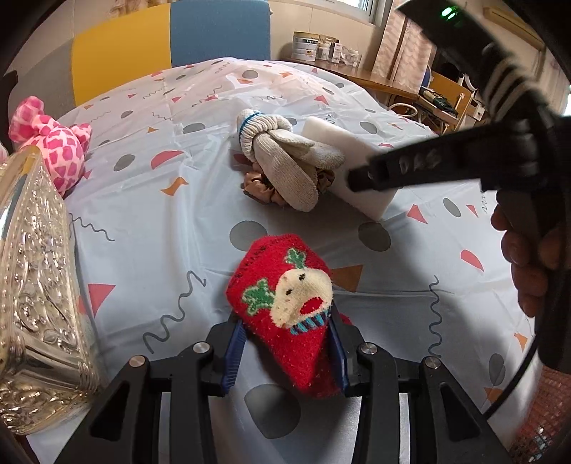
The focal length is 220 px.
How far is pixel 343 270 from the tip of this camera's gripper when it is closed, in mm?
50

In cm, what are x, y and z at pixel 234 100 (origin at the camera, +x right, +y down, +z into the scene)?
(-7.1, -21.6, 25.9)

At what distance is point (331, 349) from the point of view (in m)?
0.087

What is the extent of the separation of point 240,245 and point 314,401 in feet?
0.365

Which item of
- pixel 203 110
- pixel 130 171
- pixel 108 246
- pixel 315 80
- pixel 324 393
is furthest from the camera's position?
pixel 315 80

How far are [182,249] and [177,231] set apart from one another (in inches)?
0.70

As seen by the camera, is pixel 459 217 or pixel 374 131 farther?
pixel 374 131

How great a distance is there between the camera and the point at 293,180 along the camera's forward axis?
0.157 metres

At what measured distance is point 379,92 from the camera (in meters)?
0.715

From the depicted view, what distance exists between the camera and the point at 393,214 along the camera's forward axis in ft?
0.622

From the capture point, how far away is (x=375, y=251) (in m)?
0.161

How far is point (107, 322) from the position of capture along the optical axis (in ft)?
0.336

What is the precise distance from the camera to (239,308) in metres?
0.101

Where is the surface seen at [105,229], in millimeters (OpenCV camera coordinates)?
(-153, -17, 142)

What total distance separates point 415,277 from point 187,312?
164mm

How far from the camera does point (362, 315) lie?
12.9 cm

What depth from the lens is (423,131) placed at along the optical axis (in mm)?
360

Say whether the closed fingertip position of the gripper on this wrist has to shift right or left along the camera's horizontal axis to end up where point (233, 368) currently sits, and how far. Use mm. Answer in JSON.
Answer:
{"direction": "left", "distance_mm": 20}

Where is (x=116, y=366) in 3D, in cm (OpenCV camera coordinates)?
(-10.0, 7.0, 8.8)

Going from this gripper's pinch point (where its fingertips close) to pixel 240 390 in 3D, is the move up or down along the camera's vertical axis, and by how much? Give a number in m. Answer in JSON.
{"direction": "down", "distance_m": 0.038}

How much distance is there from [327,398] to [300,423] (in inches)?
0.80

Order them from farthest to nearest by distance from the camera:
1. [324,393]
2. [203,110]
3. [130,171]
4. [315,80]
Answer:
[315,80]
[203,110]
[130,171]
[324,393]

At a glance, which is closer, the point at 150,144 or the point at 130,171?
the point at 130,171

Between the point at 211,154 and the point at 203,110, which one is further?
the point at 203,110

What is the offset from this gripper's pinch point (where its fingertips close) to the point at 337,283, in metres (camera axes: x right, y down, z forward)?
(0.036, -0.012, 0.012)

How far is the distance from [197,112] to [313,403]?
1.179 feet

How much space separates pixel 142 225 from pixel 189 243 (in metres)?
0.049
